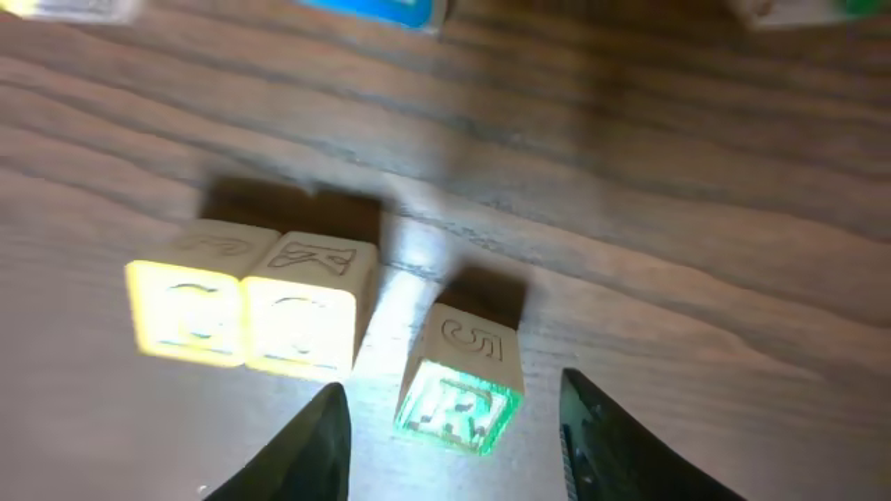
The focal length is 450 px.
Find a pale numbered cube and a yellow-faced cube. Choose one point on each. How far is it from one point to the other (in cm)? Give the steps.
Pale numbered cube: at (462, 391), depth ~ 12.4 cm
Yellow-faced cube: at (184, 279), depth ~ 11.6 cm
Difference in the image plane ~ 7.9 cm
Depth difference = 12.4 - 11.6 = 0.8 cm
Total distance = sqrt(difference in the image plane**2 + depth difference**2) = sqrt(7.9**2 + 0.8**2) = 7.9 cm
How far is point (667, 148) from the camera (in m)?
0.12
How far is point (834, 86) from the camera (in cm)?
11.3
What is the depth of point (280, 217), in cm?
14.0
